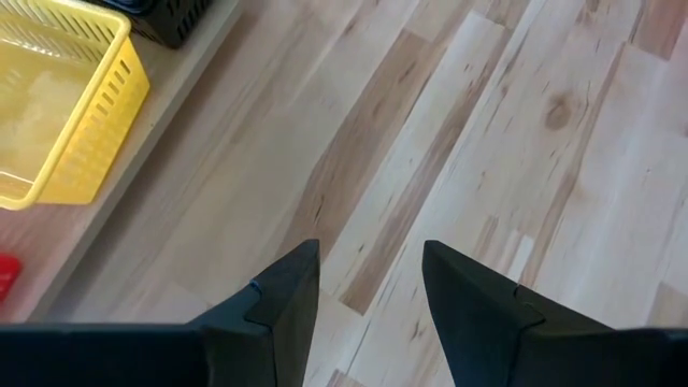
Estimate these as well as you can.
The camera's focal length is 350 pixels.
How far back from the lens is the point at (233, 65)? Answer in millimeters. 297 millimeters
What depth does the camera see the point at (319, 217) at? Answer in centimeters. 26.7 centimeters
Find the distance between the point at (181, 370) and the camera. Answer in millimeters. 35 millimeters
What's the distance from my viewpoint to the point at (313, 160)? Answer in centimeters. 27.7 centimeters
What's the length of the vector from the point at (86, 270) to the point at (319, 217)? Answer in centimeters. 17.6 centimeters
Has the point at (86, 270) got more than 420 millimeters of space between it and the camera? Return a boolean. false
